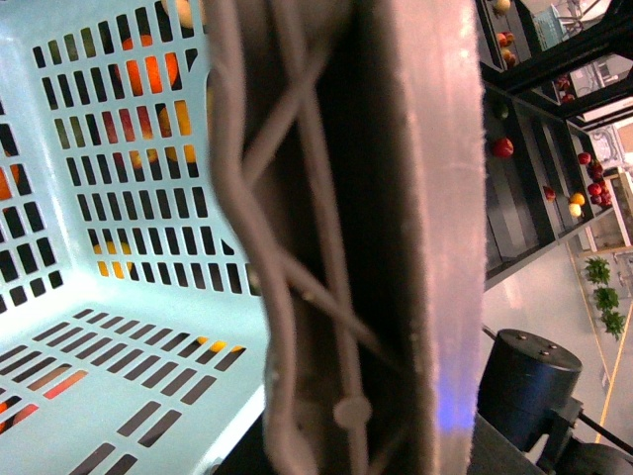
Question: Which is farther away in this picture, the surface at (x=171, y=371) or the surface at (x=114, y=272)?
Answer: the surface at (x=114, y=272)

Question: Tell me how far into the scene the basket at (x=100, y=298) sits, measured from the camera.
Answer: 0.31 m

Question: Kindly provide the distance between the surface at (x=61, y=153) and the surface at (x=128, y=308).
Answer: 0.12 m

Question: Depth reading at the surface at (x=61, y=153)?
Answer: 0.28 m

